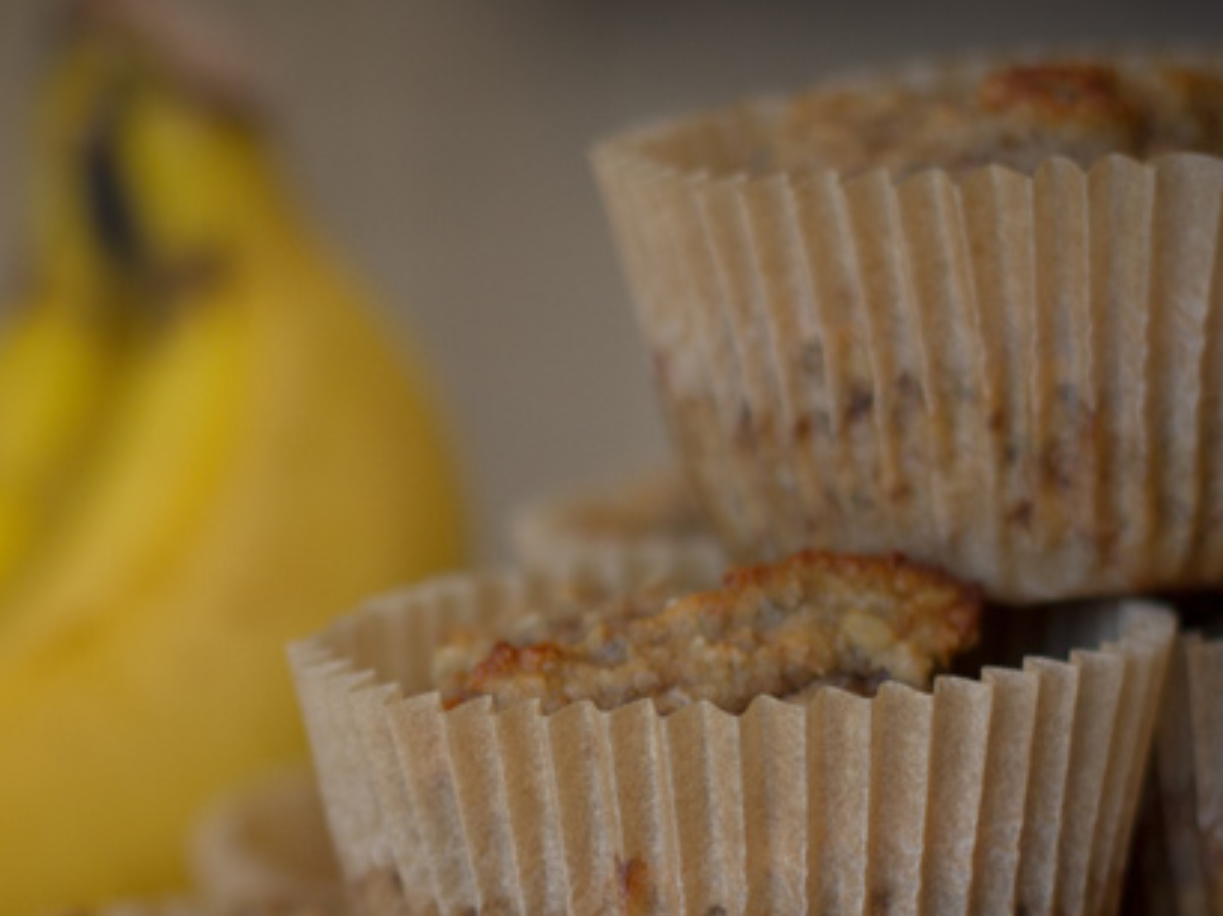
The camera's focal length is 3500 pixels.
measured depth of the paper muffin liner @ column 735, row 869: 0.27 m.
